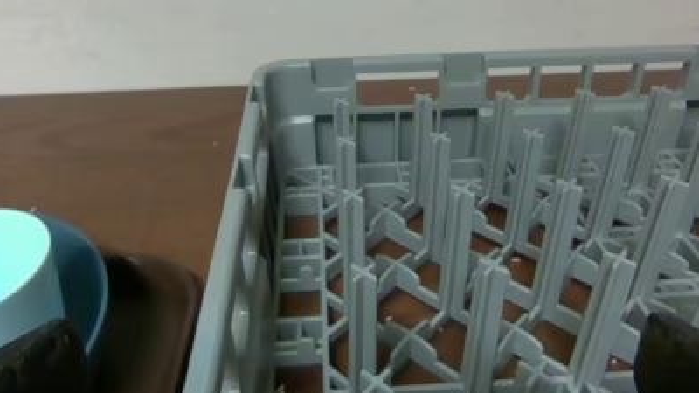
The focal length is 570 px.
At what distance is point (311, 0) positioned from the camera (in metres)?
0.565

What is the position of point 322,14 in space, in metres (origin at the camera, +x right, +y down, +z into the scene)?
(-0.028, -0.188, 0.574)

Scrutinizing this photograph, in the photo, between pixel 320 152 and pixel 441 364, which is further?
pixel 320 152

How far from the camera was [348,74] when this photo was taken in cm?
40.1

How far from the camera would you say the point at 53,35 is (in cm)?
56.8

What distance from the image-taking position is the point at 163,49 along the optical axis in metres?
0.584

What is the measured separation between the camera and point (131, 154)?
49.3cm

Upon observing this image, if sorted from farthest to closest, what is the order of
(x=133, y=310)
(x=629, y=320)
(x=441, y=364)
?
(x=133, y=310)
(x=629, y=320)
(x=441, y=364)

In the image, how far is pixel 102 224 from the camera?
41.1 centimetres

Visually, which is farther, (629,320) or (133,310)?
(133,310)

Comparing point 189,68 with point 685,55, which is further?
point 189,68

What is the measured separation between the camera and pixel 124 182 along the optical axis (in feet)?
1.494

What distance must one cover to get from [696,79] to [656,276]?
195 mm

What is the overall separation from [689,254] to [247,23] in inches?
17.36

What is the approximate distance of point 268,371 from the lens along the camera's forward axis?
10.60 inches

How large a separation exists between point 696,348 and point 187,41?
0.574 m

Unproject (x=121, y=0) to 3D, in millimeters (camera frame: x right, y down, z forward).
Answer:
(-228, -196, 552)

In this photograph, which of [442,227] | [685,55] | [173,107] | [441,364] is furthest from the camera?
[173,107]

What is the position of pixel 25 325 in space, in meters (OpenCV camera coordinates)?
(-0.133, 0.053, 0.234)

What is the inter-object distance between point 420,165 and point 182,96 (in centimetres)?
30.5

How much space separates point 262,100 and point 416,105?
11.0 cm

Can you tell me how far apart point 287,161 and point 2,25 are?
1.200 ft

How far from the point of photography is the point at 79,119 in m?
0.548
